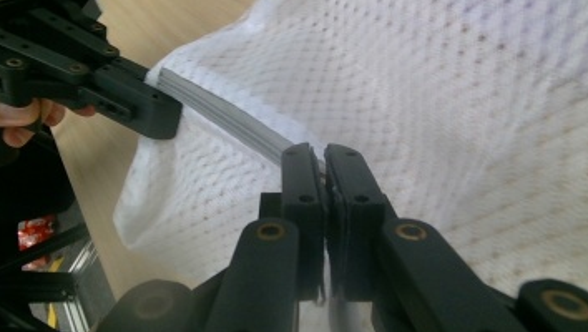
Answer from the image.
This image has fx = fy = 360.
Query: What's the camera's distance to the bag @ <475, 78>?
Result: 129 millimetres
Query: Please report the distance between the lens and point <200, 10>.
Result: 247 millimetres
Query: Could you estimate how far point <445, 176> is from the camera?
Result: 130 millimetres
Query: how far away is the bag @ <475, 78> from point <339, 24>
Result: 68 millimetres
Query: Could you estimate how far the grey zipper @ <225, 117> is from the camera?
Result: 129 millimetres
Query: Estimate how far from the lens point <281, 24> is.
Result: 180 millimetres
Query: i need the depth for point <92, 171>
Result: 276 millimetres
Query: Work out which of point <223, 95> and point <7, 271> is closer to the camera.
Result: point <223, 95>
